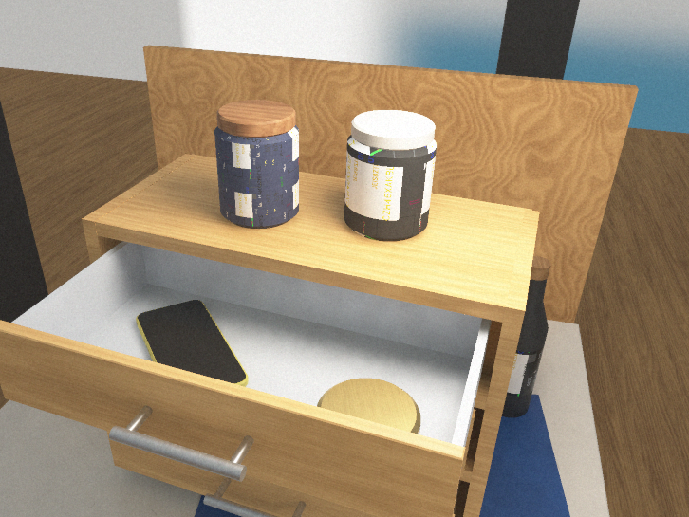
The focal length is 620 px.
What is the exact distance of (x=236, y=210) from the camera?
2.010ft

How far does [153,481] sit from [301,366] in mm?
289

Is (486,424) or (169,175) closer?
(486,424)

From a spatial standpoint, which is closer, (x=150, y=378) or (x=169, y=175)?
(x=150, y=378)

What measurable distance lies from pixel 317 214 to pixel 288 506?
12.33 inches

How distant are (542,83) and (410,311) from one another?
0.527 m

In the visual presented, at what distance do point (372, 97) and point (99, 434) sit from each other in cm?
65.6

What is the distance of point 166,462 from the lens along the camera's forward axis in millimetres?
695

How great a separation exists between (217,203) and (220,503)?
12.48 inches

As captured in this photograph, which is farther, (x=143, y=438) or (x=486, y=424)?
(x=486, y=424)

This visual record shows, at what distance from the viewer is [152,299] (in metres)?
0.681

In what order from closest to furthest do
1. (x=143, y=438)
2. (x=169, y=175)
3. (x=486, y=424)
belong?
1. (x=143, y=438)
2. (x=486, y=424)
3. (x=169, y=175)

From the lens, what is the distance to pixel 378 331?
634 millimetres

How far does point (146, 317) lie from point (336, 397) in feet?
0.800

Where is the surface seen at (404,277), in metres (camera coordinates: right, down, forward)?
(0.054, 0.017, 0.555)

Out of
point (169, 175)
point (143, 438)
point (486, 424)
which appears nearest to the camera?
point (143, 438)

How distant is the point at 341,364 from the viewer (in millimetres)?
598

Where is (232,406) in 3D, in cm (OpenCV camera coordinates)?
(-8.2, 10.8, 44.9)

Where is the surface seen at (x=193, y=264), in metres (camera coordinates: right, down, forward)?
(-0.165, 0.006, 0.672)

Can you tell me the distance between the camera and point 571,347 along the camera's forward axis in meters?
0.994

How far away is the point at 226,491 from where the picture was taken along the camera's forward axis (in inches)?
26.96

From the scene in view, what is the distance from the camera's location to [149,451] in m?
0.448

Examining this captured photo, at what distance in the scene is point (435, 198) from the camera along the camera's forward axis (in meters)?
0.703
